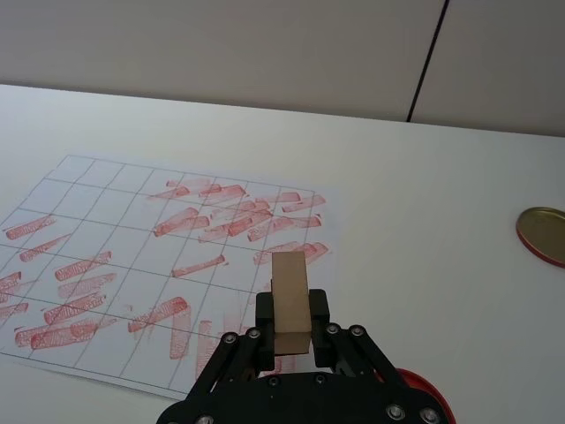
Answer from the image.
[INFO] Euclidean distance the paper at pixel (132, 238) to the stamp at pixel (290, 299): 7.4 inches.
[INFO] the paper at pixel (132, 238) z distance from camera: 11.5 inches.
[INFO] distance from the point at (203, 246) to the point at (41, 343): 5.1 inches.
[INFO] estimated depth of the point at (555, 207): 12.9 inches.
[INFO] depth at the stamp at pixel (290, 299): 6.2 inches.
